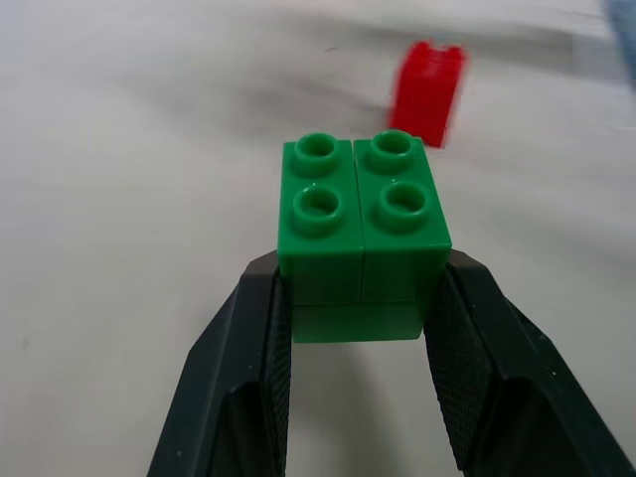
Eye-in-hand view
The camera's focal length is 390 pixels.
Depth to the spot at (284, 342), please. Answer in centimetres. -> 7.8 centimetres, roughly.
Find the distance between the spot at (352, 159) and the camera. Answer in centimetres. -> Somewhere near 9.0 centimetres.
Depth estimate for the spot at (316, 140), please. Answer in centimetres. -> 9.2 centimetres or so.
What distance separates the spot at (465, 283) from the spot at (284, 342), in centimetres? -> My estimate is 3.7 centimetres.
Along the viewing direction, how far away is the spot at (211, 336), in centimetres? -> It's 6.9 centimetres away.
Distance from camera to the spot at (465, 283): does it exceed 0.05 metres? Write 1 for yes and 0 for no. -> 1
